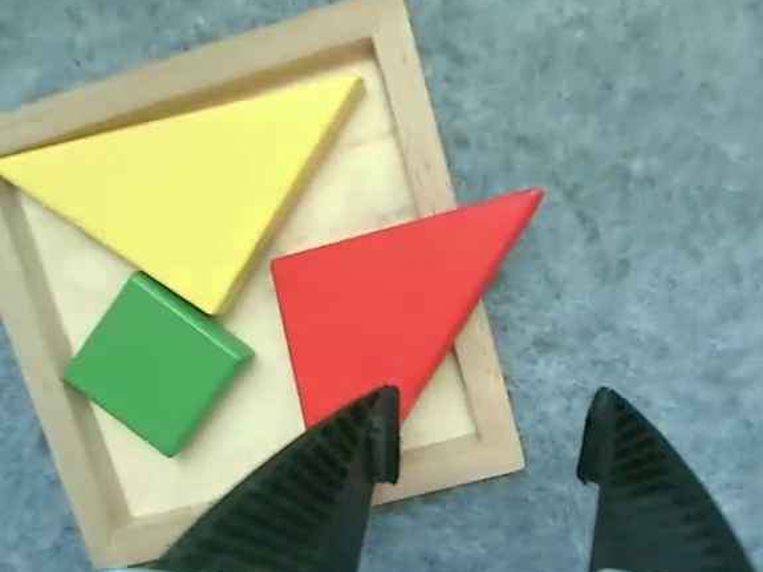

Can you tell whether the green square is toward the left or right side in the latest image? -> left
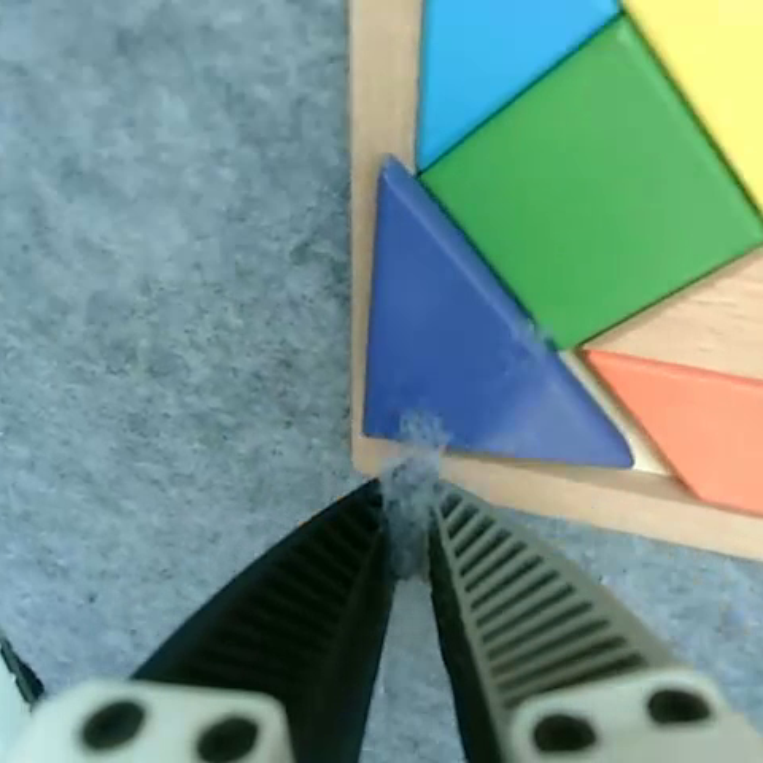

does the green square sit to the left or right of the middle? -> right
